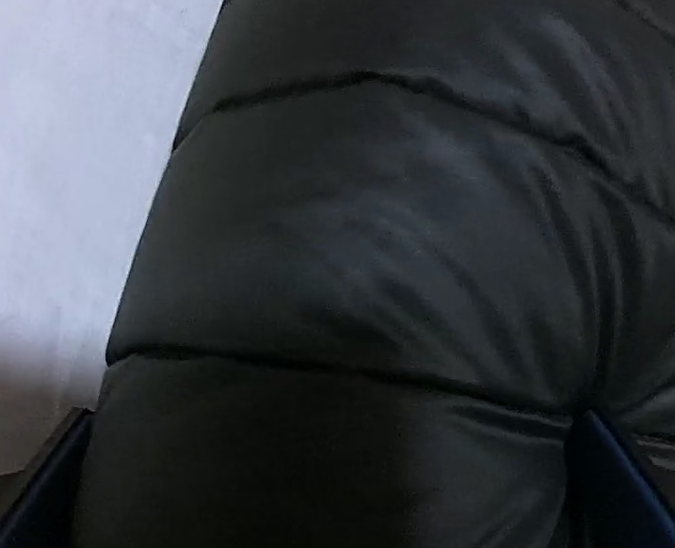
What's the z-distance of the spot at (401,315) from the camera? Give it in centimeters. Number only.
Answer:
8.3
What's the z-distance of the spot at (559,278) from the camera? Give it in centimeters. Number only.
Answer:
9.1
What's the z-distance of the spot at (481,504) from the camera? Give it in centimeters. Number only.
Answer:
8.3
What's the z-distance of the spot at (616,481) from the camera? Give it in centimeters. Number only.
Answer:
8.7
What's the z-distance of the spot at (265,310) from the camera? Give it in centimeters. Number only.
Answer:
8.3
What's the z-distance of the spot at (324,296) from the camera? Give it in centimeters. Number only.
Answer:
8.2
